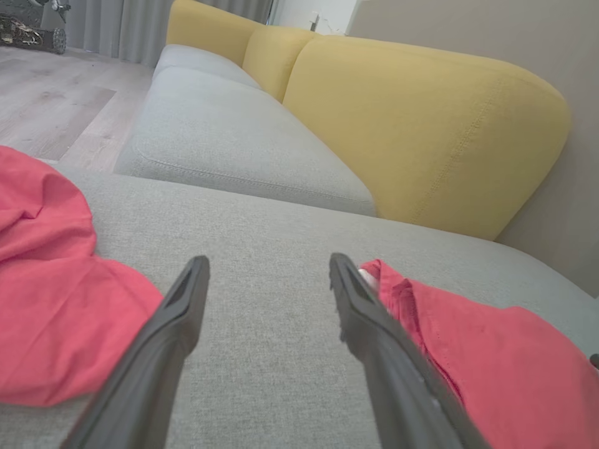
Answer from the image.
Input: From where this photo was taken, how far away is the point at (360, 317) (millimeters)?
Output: The depth is 79 millimeters.
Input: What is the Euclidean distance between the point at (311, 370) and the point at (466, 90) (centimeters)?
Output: Looks like 65.0 centimeters.
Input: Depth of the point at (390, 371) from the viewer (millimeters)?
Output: Roughly 66 millimeters.
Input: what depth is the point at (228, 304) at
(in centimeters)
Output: Its depth is about 22.6 centimeters.
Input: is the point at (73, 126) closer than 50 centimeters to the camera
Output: no
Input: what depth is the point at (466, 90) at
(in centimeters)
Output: It's about 63.9 centimeters away.
